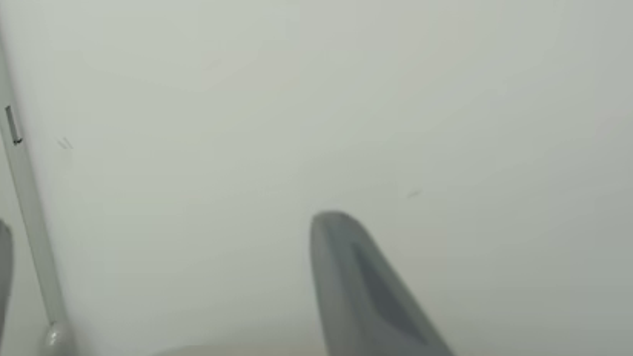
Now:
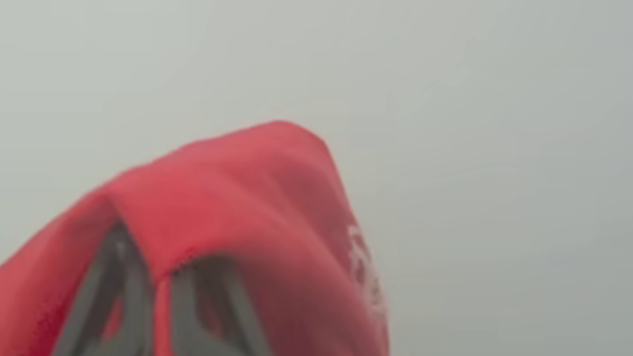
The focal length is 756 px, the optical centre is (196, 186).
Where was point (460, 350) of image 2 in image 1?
[490, 225]
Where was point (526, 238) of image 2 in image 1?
[554, 115]
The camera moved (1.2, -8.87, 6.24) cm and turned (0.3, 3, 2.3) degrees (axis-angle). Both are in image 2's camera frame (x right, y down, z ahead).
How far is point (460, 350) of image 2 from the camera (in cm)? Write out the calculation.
Match in image 1: (490, 225)
Lens distortion: small
With the camera's turn undone = (490, 225) rotated by (-0.3, -3, -2.3) degrees = (447, 217)
Shift in y = 217 - 350 = -133 px
Pixels from centre = 217 - 186 = 31 px
Depth = (focal length × move down - pixels from centre × move ahead) / shift = (756 × (-8.87) - 31 × 6.24) / (-133) = (-6705.72 - 193.44) / (-133) = -6899.16 / (-133) = 51.9 cm
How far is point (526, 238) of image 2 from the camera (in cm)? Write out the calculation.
Match in image 1: (554, 115)
Lens distortion: small
With the camera's turn undone = (554, 115) rotated by (-0.3, -3, -2.3) degrees = (504, 107)
Shift in y = 107 - 238 = -131 px
Pixels from centre = 107 - 186 = -79 px
Depth = (focal length × move down - pixels from centre × move ahead) / shift = (756 × (-8.87) - (-79) × 6.24) / (-131) = (-6705.72 - (-492.96)) / (-131) = -6212.76 / (-131) = 47.4 cm
